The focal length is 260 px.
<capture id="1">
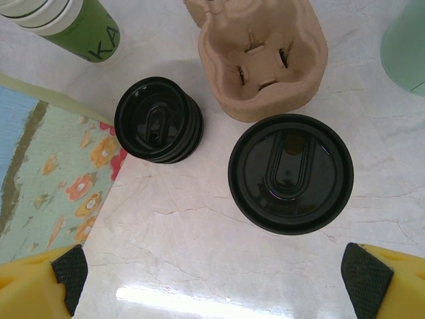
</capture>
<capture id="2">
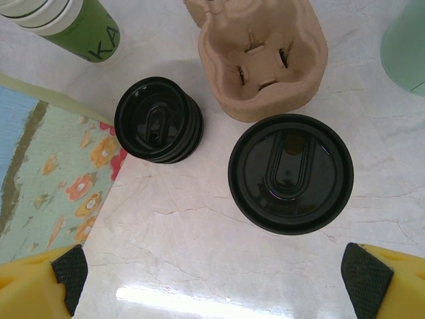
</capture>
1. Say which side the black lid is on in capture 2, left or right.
Right
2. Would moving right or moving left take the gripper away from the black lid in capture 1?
Left
